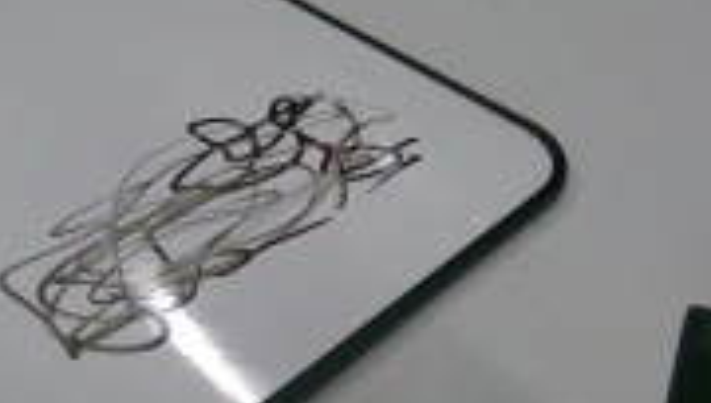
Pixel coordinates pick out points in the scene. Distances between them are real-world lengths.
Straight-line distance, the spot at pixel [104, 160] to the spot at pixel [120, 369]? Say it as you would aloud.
sixty-eight millimetres

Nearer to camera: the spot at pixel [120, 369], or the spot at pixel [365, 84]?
the spot at pixel [120, 369]

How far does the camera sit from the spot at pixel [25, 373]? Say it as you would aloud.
one hundred seventy millimetres

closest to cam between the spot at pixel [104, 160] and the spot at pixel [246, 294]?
the spot at pixel [246, 294]

